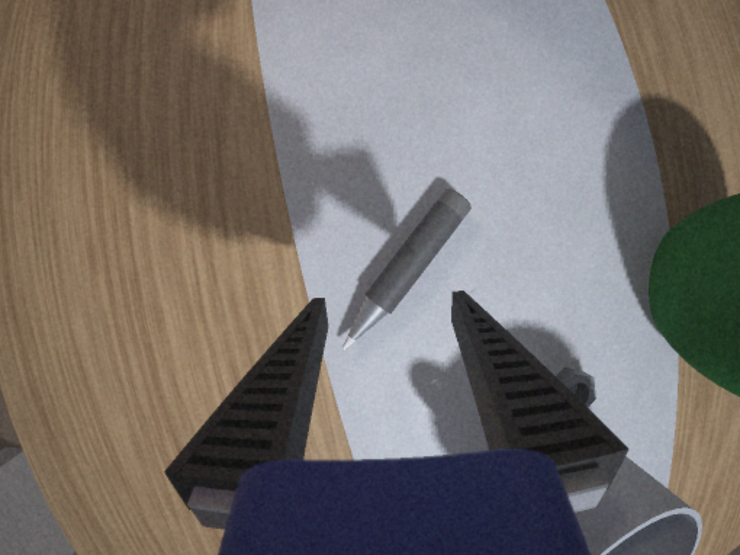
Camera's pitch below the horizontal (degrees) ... 84°
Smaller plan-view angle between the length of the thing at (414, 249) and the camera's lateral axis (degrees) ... 52°
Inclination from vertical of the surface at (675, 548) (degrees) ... 0°
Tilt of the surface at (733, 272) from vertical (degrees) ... 2°
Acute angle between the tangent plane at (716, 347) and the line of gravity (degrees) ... 3°
